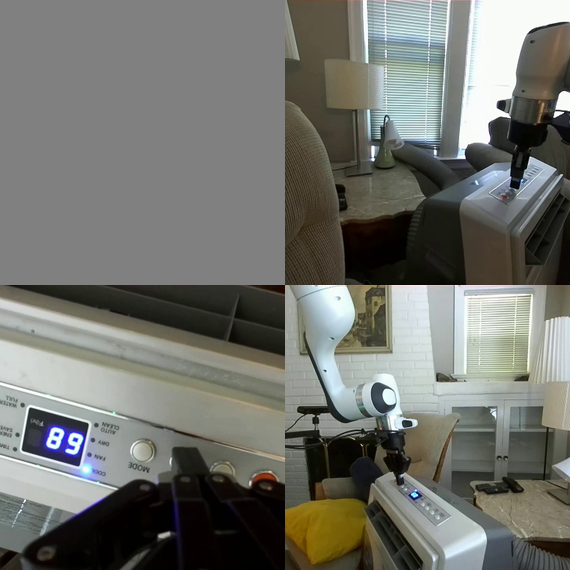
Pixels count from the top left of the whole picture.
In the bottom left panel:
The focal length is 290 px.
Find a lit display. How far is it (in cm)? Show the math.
Pixel: (56, 437)
Opposite edges: (24, 429), (85, 444)
Size in pixels = √((85 − 24)² + (444 − 429)²) = 63 px
Actual size ≈ 4.1 cm
Distance = focal length × actual size ÷ size in pixels = 290 × 4.1 ÷ 63 = 18.9 cm
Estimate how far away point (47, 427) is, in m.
0.186
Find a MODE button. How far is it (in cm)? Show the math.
Pixel: (142, 450)
Opposite edges: (130, 450), (155, 450)
Size in pixels = 155 − 130 = 25 px
Actual size ≈ 1.5 cm
Distance = focal length × actual size ÷ size in pixels = 290 × 1.5 ÷ 25 = 17.4 cm
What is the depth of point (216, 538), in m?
0.085
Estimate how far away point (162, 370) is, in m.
0.185
